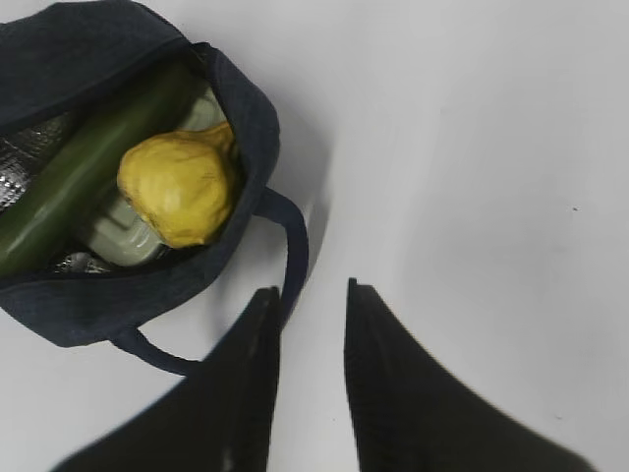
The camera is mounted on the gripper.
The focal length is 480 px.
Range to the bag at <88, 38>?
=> 0.279 meters
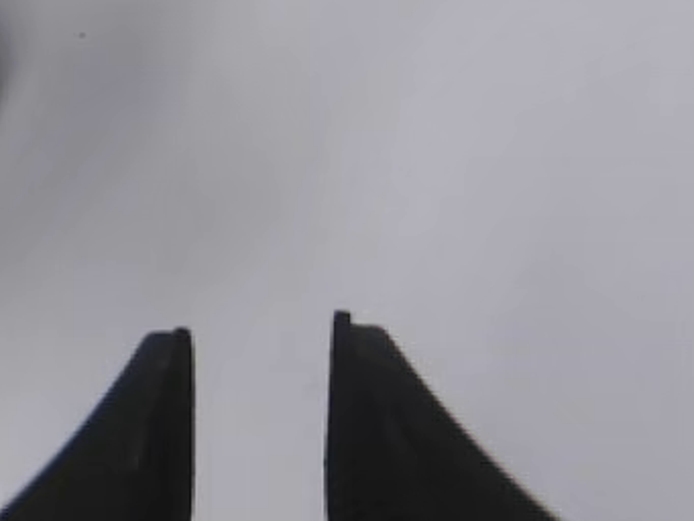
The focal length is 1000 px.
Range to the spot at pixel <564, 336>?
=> 0.445 meters
